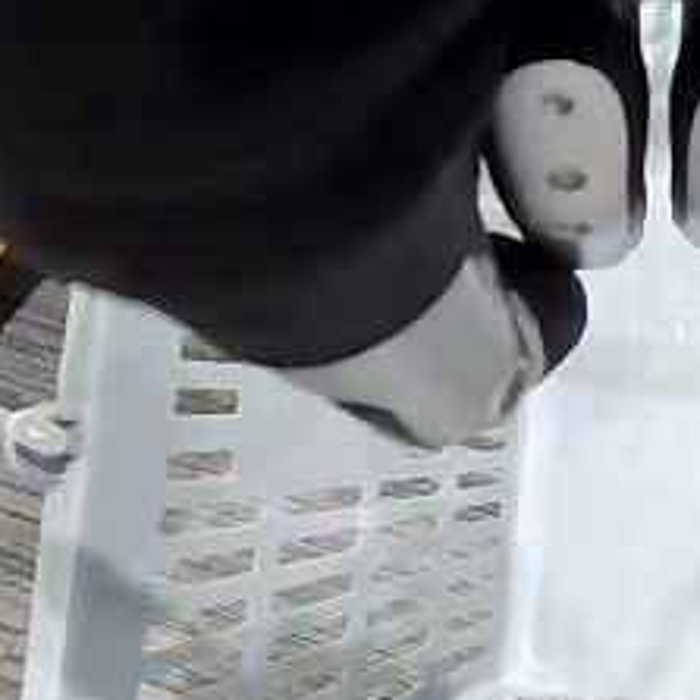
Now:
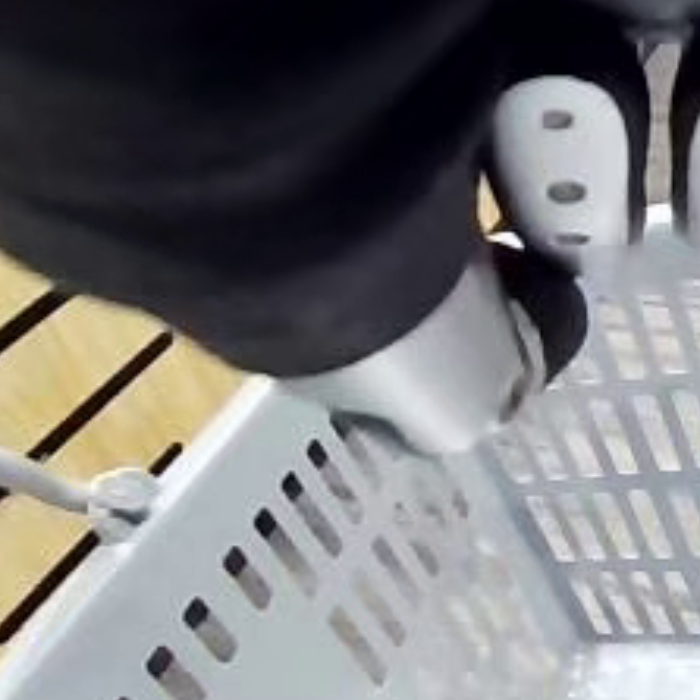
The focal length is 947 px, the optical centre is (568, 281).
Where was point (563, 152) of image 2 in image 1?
moved
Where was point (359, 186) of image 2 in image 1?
on the gripper
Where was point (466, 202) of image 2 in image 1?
on the gripper
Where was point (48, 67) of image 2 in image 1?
on the gripper
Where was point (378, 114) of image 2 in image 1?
on the gripper
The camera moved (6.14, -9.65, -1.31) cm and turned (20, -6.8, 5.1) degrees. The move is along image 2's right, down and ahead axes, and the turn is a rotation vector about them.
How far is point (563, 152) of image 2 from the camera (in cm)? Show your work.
Match in image 1: it moved, so can't triangulate
Estimated depth ≈ 9.1 cm
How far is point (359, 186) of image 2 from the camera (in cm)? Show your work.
Match in image 1: it moves with the camera, so can't triangulate
Estimated depth ≈ 6.7 cm
